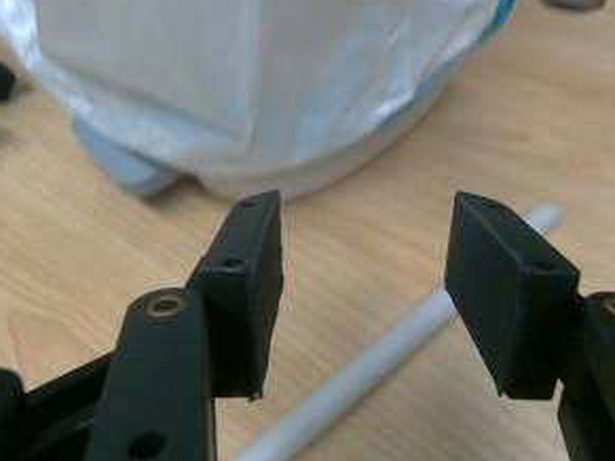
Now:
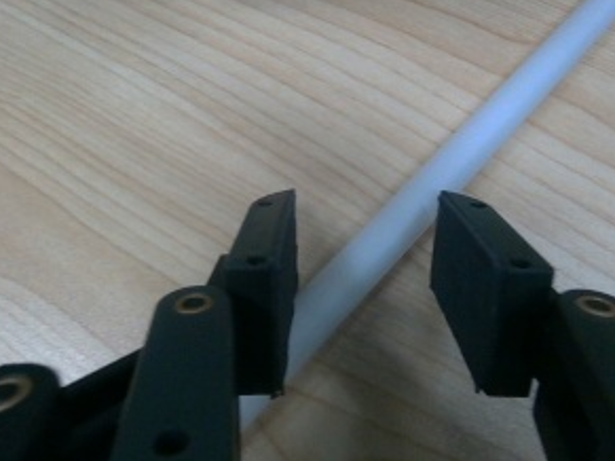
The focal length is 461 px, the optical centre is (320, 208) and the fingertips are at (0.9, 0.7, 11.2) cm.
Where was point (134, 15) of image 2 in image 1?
[180, 234]
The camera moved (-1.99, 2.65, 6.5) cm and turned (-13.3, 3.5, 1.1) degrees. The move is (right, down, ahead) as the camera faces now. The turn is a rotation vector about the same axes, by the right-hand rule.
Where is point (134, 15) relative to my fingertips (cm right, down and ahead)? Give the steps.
Same point in image 1: (180, 234)
Lens distortion: small
Without the rotation = (180, 234) rotated by (13.3, -3.5, -1.1) degrees = (146, 129)
Disparity in y = 129 - 15 = 114 px
Pixels from centre = 129 - 208 = -79 px
Depth = (focal length * move down - pixels from centre * move ahead) / disparity = (461 * 2.65 - (-79) * 6.5) / 114 = (1221.65 - (-513.5)) / 114 = 1735.15 / 114 = 15.2 cm
Right of the camera = (x - centre x) * depth / focal length = (134 - 320) * 15.2 / 461 = -6.1 cm
Down from the camera = (y - centre y) * depth / focal length = (15 - 208) * 15.2 / 461 = -6.4 cm
From the fingertips = (right, down, depth) - fingertips = (-6.1, -6.4, 15.2) - (0.9, 0.7, 11.2) = (-7.0, -7.1, 4.0) cm
Between the fingers? no
